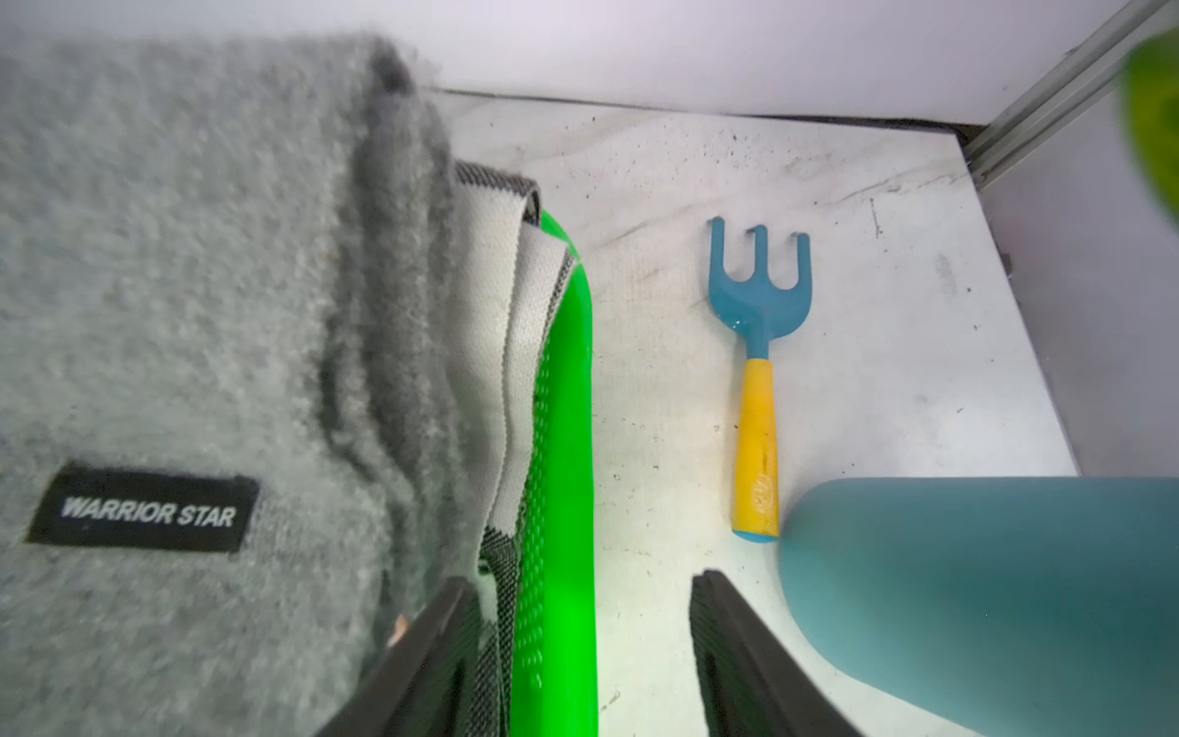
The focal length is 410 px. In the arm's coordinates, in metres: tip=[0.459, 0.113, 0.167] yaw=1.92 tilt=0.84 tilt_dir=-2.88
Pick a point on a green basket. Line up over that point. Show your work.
Green basket: at (554, 658)
Where the gripper would land: (569, 578)
Gap right in the picture ≈ -0.005 m
Gap up in the picture ≈ -0.023 m
Picture right, in the arm's axes = (cos(yaw), sin(yaw)) = (cos(1.92), sin(1.92)) = (-0.342, 0.940)
Picture up, in the arm's axes = (-sin(yaw), cos(yaw)) = (-0.940, -0.342)
Move = gap right × picture right + gap up × picture up = -0.005 × (-0.342, 0.940) + (-0.023) × (-0.940, -0.342) = (0.023, 0.003) m
Goal = tip + move = (0.459, 0.113) + (0.023, 0.003) = (0.482, 0.116) m
Length of the move = √(0.023² + 0.003²) = 0.023 m
Lined up before moving (within 0.02 m)? 0.023 ≥ 0.02, so no
